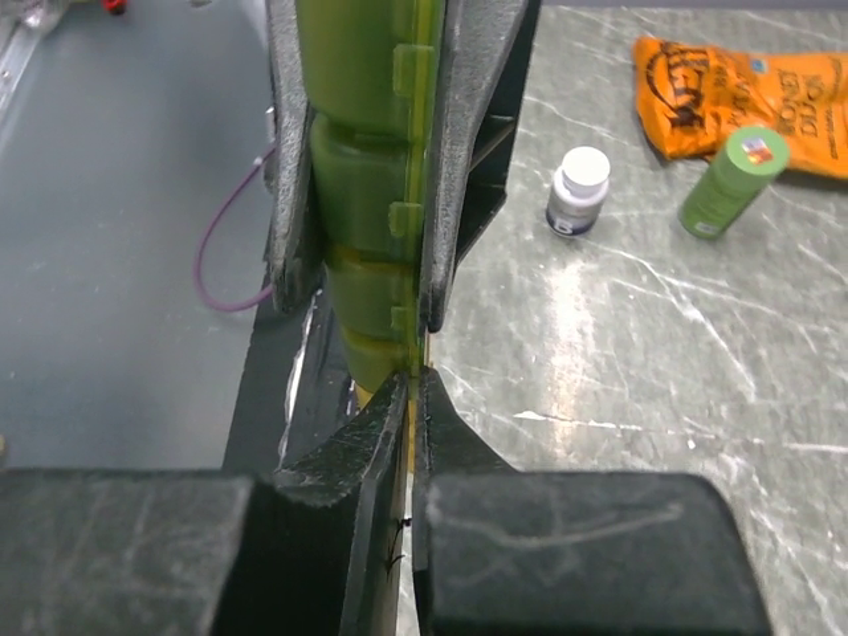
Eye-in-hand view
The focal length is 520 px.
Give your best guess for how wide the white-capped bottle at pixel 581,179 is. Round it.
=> It's about 5cm across.
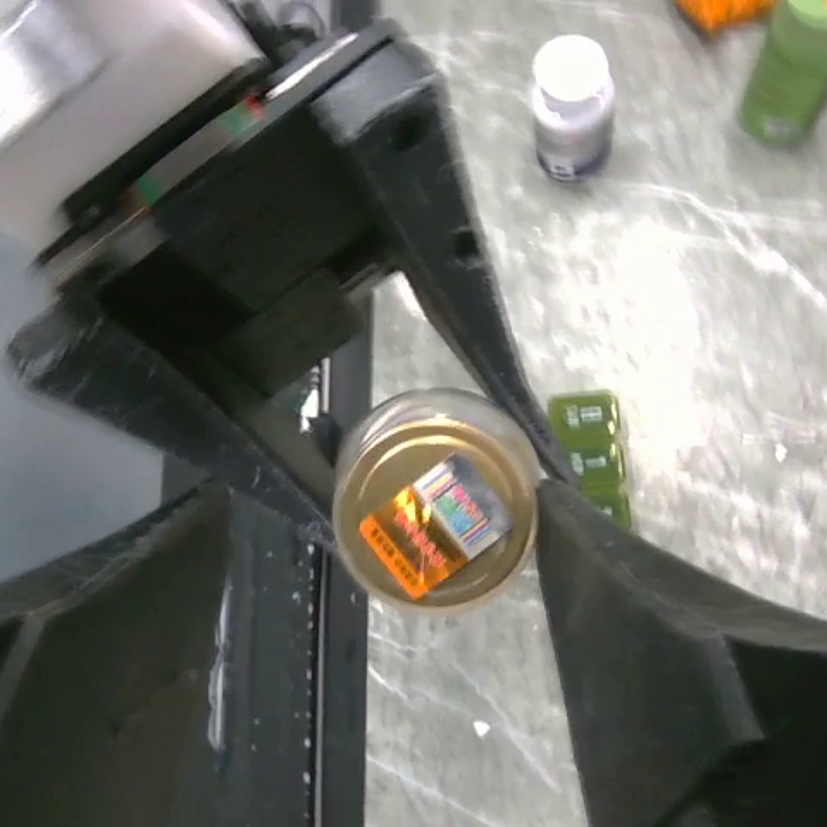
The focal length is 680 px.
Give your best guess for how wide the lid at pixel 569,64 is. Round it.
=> It's about 4cm across.
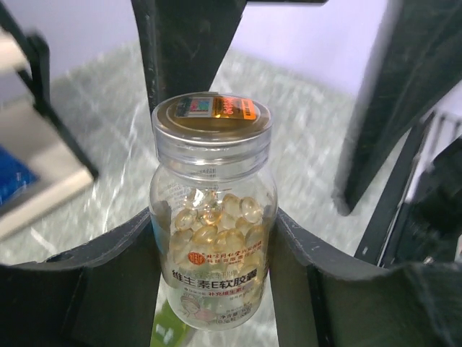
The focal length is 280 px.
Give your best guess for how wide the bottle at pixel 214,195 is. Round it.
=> It's about 5cm across.
